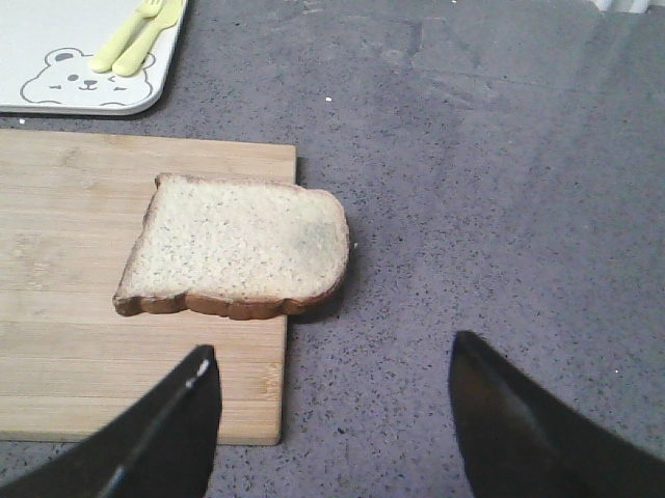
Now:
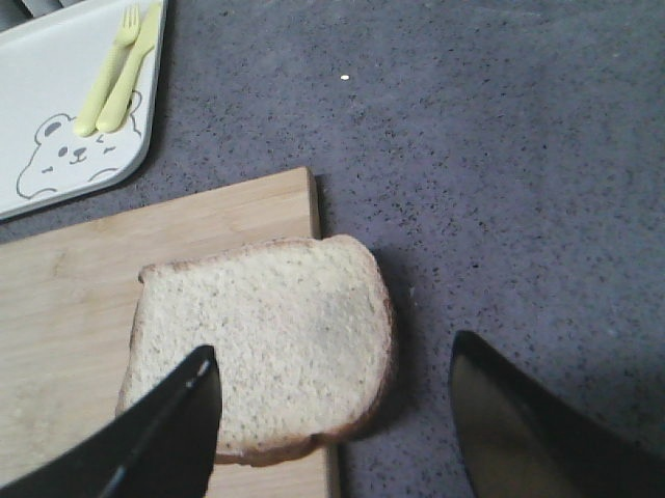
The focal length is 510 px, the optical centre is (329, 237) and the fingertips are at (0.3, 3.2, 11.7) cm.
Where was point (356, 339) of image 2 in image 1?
[323, 252]
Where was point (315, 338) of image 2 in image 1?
[295, 246]
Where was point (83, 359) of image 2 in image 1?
[88, 227]
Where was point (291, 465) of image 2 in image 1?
[258, 322]
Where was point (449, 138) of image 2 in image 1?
[396, 160]
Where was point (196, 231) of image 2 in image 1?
[199, 165]
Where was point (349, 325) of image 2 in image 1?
[320, 243]
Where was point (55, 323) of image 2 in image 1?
[61, 197]
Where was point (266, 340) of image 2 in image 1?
[257, 240]
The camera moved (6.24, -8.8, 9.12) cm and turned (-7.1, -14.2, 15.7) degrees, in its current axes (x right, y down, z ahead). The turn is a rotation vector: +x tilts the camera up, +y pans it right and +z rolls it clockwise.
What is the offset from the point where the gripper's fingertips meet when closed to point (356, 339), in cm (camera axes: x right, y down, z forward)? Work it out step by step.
In image 1: (323, 252)
Lens distortion: small
Corrected for the turn = (323, 252) rotated by (7.1, 14.2, -15.7) degrees = (446, 172)
Disparity in y = 172 - 339 = -167 px
Pixels from centre = 172 - 237 = -65 px
Depth = (focal length * move down - pixels from centre * move ahead) / disparity = (510 * (-8.8) - (-65) * 9.12) / (-167) = (-4488 - (-592.8)) / (-167) = -3895.2 / (-167) = 23.3 cm
Right of the camera = (x - centre x) * depth / focal length = (356 - 329) * 23.3 / 510 = 1.2 cm
Down from the camera = (y - centre y) * depth / focal length = (339 - 237) * 23.3 / 510 = 4.7 cm
Offset = (right, down, depth) - fingertips = (1.2, 4.7, 23.3) - (0.3, 3.2, 11.7) = (0.9, 1.5, 11.6) cm
Is that point where the fingertips would close? no
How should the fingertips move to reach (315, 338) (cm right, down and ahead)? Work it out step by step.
In image 1: (295, 246)
Lens distortion: small
Corrected for the turn = (295, 246) rotated by (7.1, 14.2, -15.7) degrees = (416, 174)
Disparity in y = 174 - 338 = -164 px
Pixels from centre = 174 - 237 = -63 px
Depth = (focal length * move down - pixels from centre * move ahead) / disparity = (510 * (-8.8) - (-63) * 9.12) / (-164) = (-4488 - (-574.56)) / (-164) = -3913.44 / (-164) = 23.9 cm
Right of the camera = (x - centre x) * depth / focal length = (315 - 329) * 23.9 / 510 = -0.7 cm
Down from the camera = (y - centre y) * depth / focal length = (338 - 237) * 23.9 / 510 = 4.7 cm
Offset = (right, down, depth) - fingertips = (-0.7, 4.7, 23.9) - (0.3, 3.2, 11.7) = (-1.0, 1.5, 12.2) cm
Is that point where the fingertips would close? no
